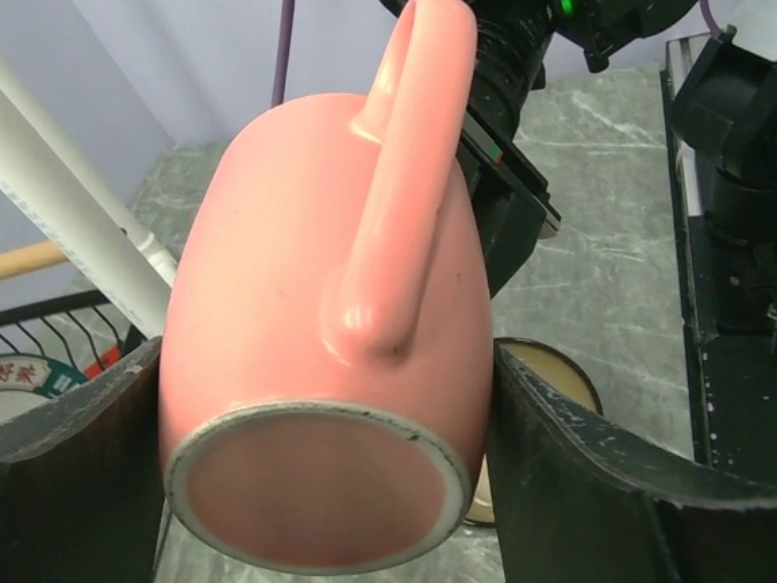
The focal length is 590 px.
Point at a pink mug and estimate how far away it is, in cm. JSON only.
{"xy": [326, 359], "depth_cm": 9.6}
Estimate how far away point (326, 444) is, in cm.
10.2
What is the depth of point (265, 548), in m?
0.122
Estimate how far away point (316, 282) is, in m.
0.103
